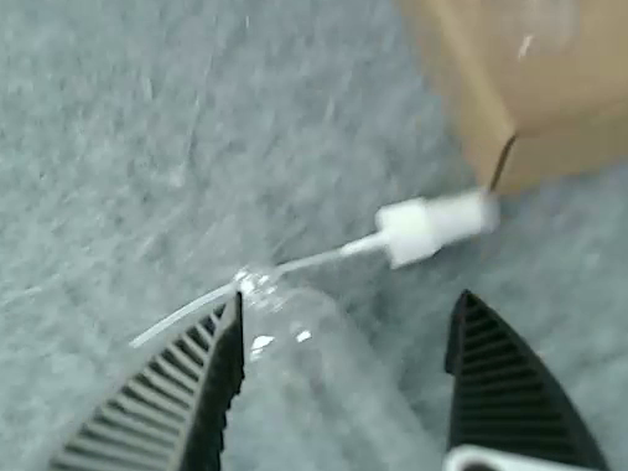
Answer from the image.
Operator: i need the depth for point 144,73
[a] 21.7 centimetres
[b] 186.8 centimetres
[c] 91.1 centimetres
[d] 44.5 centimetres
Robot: a
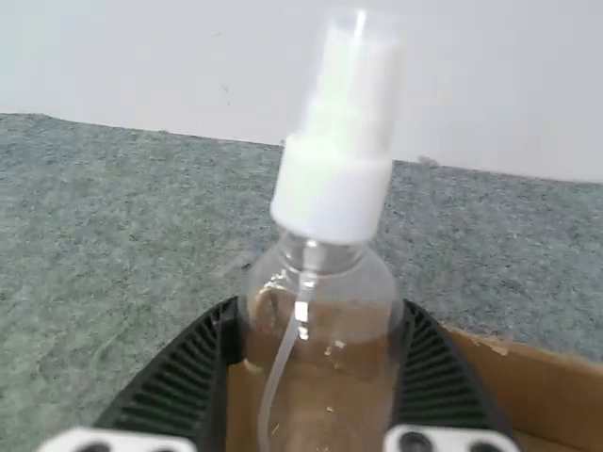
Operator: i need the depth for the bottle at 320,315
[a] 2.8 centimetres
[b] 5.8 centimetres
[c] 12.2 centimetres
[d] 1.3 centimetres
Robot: c
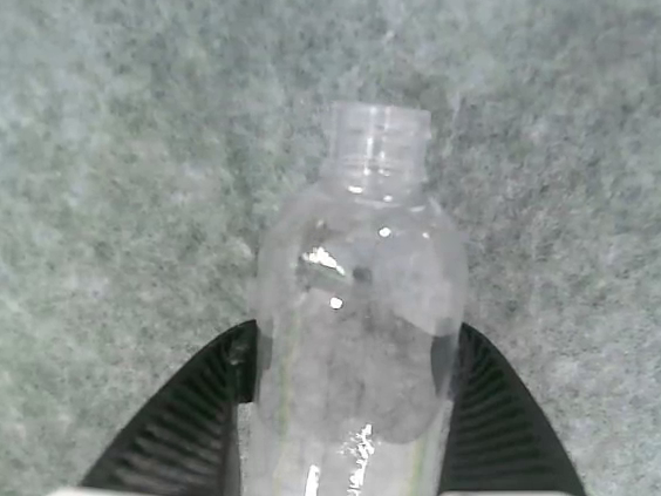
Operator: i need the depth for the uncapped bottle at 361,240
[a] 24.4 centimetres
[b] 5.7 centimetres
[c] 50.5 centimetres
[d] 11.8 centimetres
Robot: d
